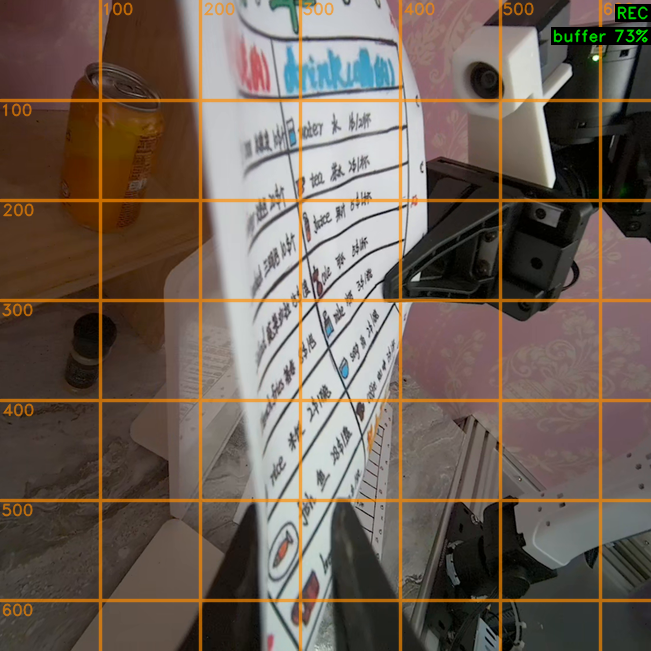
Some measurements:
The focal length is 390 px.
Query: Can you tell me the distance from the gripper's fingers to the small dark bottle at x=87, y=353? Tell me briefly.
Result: The small dark bottle at x=87, y=353 is 390 mm away.
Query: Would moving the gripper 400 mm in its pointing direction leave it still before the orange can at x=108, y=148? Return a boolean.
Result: false
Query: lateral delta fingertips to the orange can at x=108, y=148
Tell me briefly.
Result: It comes to 141 mm to the left.
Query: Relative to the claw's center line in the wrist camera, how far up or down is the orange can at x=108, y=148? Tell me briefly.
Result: Shift 50 mm up to line up.
